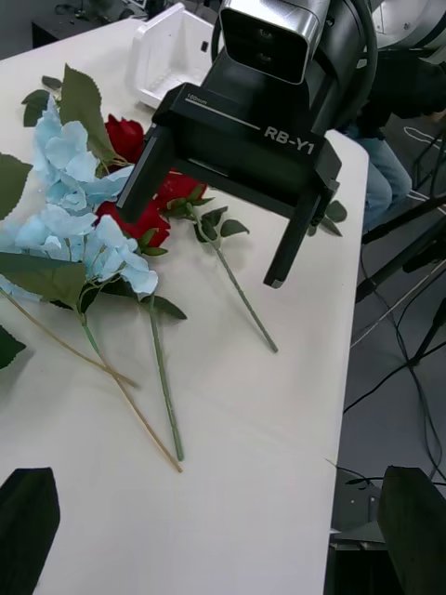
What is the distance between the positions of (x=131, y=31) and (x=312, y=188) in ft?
3.115

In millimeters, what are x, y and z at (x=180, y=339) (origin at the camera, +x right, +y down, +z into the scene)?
(-48, 50, 434)

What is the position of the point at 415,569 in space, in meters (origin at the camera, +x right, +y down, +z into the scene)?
(0.046, 0.064, 0.085)

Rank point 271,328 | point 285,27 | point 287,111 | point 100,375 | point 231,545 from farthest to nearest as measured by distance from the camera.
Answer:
point 271,328, point 100,375, point 231,545, point 287,111, point 285,27

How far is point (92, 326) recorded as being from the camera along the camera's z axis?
1.324ft

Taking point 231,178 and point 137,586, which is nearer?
point 231,178

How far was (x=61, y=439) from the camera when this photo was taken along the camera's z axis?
329 mm

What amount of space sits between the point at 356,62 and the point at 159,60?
64.8cm

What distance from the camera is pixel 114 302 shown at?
0.432m

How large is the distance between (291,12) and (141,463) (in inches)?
13.83

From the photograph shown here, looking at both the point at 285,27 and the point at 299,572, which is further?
the point at 299,572

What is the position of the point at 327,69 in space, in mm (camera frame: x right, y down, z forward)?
(67, -143, 226)

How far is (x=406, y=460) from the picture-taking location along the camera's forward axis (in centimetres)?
140.5

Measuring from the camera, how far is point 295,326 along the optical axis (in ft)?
1.679

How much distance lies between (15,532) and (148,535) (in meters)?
0.279

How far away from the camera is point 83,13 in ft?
7.005

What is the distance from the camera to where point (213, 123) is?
0.210 meters

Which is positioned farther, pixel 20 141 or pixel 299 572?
pixel 20 141

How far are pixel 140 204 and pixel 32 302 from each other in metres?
0.239

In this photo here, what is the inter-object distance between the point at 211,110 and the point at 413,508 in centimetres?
21.0

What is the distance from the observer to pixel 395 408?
1.535 m

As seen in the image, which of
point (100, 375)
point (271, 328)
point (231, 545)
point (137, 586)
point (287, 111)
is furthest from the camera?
point (271, 328)

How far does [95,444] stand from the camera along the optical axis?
33.7 centimetres
